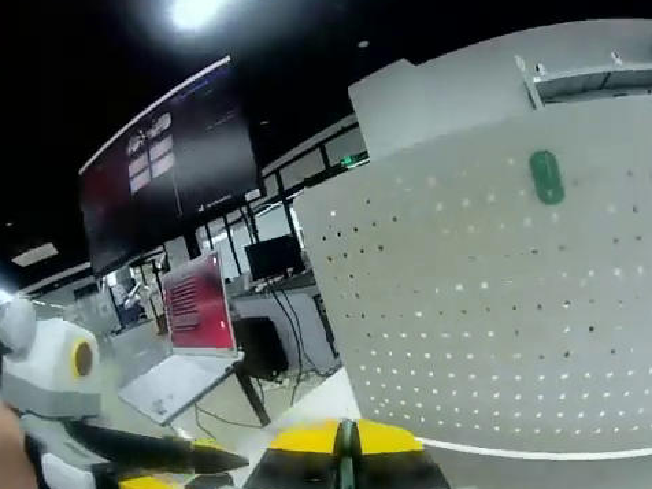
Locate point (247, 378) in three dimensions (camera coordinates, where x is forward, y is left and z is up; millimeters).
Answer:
(744, 232, -377)

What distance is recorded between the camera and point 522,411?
21.7cm

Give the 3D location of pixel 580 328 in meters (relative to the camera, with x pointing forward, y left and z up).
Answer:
(0.173, -0.222, -0.064)

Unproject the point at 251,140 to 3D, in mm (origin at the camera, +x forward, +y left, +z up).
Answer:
(533, 147, 208)

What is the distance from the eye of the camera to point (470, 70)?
2092 mm

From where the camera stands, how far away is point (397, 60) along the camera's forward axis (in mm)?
2431

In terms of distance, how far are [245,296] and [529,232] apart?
2759 mm

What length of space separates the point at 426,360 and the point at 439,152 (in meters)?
0.222

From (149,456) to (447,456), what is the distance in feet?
1.126

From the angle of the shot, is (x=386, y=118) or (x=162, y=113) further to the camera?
(x=386, y=118)

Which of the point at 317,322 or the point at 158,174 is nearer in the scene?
the point at 158,174

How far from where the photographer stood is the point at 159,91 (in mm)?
2138

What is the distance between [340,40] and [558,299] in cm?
265.2

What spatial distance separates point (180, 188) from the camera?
566 millimetres

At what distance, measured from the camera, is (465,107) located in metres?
2.226

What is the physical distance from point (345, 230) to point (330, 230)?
0.93 inches

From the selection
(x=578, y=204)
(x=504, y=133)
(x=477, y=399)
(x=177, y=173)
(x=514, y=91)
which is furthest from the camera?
(x=514, y=91)

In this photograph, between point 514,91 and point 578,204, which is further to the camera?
point 514,91

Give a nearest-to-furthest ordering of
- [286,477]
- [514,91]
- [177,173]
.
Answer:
1. [286,477]
2. [177,173]
3. [514,91]

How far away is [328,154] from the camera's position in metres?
4.041

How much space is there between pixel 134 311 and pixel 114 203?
4.387 m

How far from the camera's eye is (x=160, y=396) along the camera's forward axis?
0.488 metres

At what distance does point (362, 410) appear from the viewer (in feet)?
1.268
